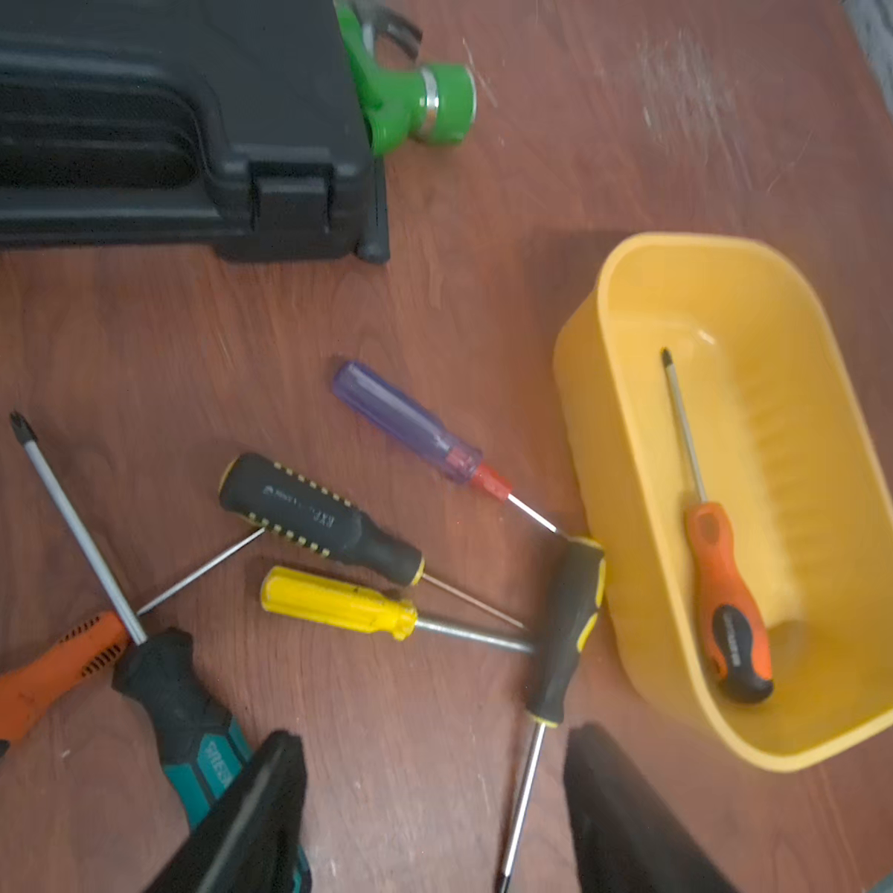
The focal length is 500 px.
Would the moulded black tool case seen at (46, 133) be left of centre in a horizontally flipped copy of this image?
No
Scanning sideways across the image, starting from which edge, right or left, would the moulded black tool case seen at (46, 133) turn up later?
Right
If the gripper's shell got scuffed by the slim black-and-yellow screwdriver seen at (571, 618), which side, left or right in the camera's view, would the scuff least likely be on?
Left
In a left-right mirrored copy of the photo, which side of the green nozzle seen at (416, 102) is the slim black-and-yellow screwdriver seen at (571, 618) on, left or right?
Left
